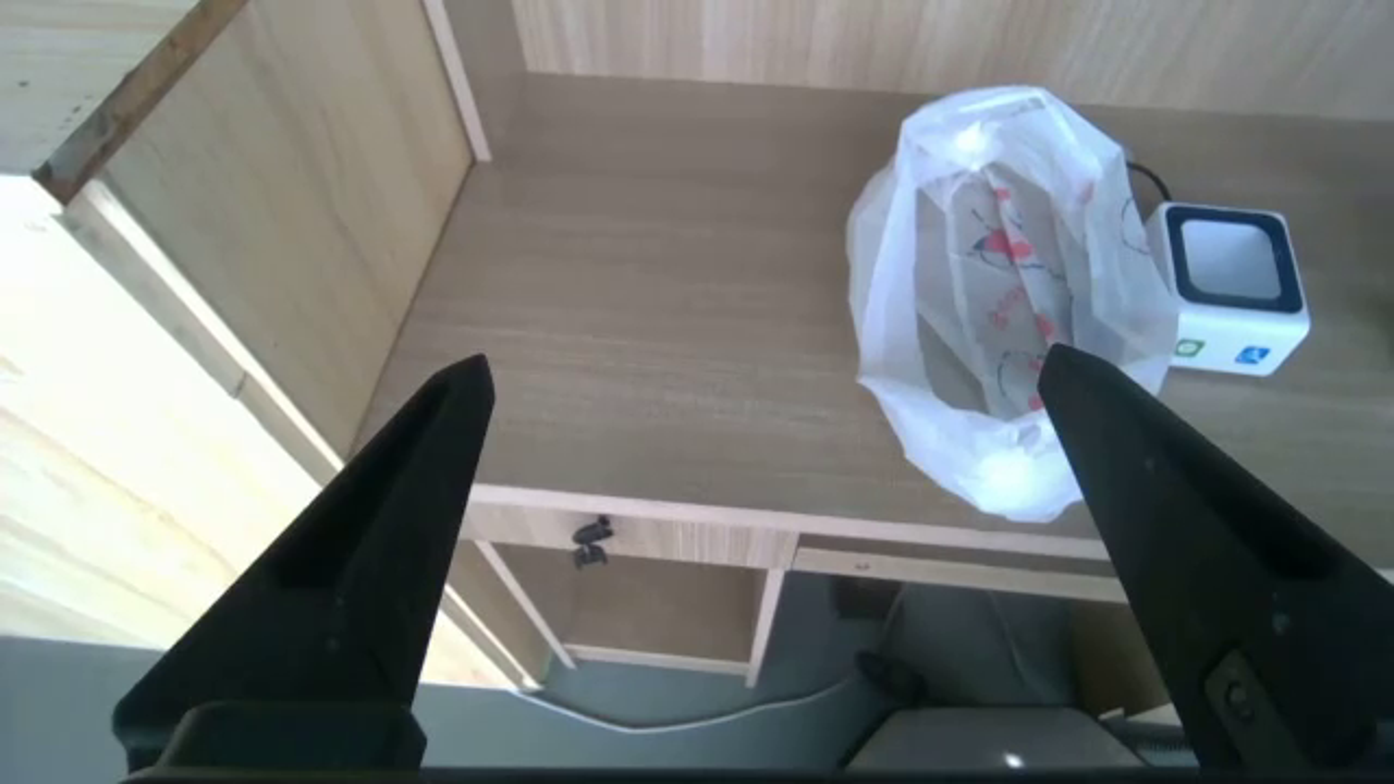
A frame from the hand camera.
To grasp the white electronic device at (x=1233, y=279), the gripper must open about 9.2 centimetres.
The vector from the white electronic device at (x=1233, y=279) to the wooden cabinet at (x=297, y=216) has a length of 62.6 centimetres.
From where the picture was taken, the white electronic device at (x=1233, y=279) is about 51.7 centimetres away.
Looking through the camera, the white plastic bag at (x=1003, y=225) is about 61.1 centimetres away.
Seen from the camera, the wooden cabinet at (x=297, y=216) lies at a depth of 42.5 centimetres.
